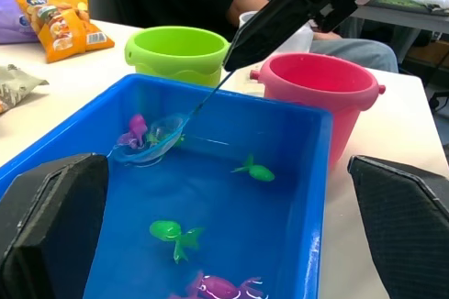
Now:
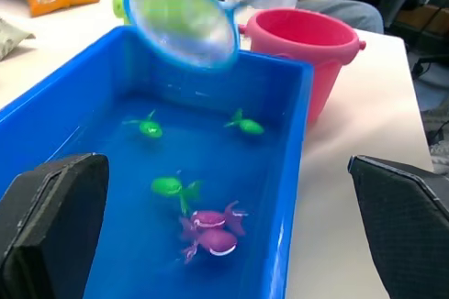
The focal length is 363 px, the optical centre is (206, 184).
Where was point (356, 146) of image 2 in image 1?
hidden
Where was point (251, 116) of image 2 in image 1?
[263, 163]
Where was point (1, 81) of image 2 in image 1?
[13, 127]
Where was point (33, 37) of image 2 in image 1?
[46, 83]
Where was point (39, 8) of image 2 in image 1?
[55, 55]
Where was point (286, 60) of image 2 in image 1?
[302, 106]
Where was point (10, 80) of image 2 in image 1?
[21, 126]
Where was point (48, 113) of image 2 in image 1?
hidden
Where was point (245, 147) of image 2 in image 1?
[260, 197]
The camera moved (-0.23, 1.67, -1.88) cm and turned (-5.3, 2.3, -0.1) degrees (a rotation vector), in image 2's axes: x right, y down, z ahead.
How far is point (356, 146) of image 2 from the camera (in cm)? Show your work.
In image 1: hidden, so can't triangulate
Estimated depth ≈ 37.3 cm
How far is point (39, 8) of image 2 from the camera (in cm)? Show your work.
In image 1: (55, 55)
Lens distortion: small
Without the rotation = (55, 55) rotated by (5.3, -2.3, 0.1) degrees = (32, 13)
Disparity in x = 32 − 39 = -7 px, too small to triangulate
Estimated depth ≈ 54.6 cm
